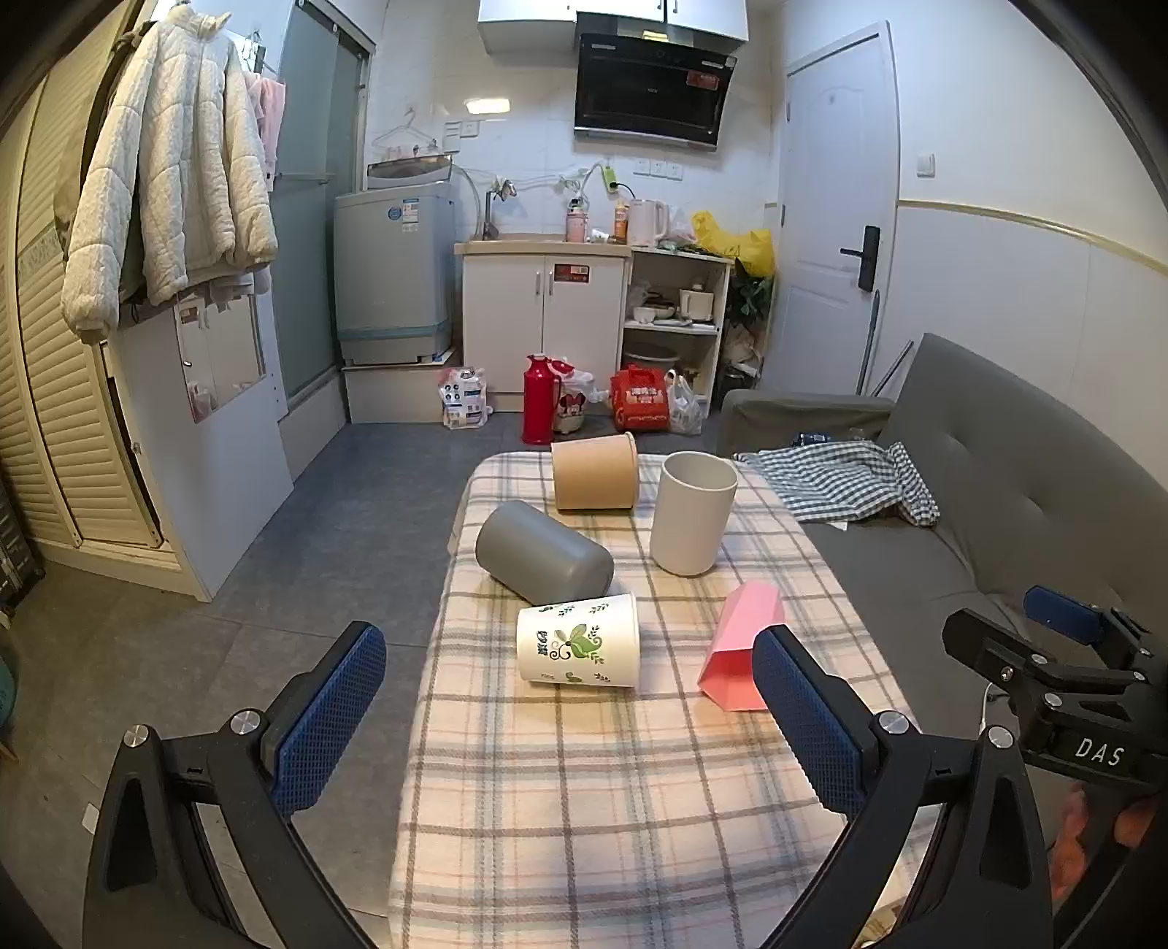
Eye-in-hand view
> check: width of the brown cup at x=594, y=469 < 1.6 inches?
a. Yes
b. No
b.
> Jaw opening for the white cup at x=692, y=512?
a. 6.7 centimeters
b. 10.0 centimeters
a.
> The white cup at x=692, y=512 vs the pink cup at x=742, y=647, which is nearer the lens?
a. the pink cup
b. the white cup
a.
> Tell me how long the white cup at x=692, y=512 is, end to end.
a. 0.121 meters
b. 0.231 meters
a.
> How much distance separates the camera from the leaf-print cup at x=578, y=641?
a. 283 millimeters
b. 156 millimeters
a.
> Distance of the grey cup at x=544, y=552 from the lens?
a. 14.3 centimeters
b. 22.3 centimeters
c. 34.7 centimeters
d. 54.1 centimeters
c.
